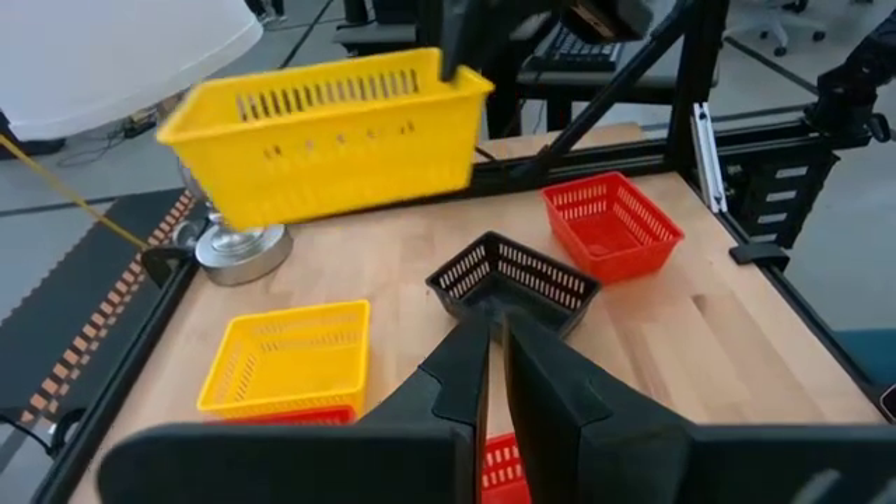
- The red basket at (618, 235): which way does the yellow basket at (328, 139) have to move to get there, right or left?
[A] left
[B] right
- B
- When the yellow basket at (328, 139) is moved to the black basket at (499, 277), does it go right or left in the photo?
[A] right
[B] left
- A
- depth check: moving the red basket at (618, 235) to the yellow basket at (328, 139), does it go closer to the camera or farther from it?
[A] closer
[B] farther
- A
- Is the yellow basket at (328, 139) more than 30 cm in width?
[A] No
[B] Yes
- A
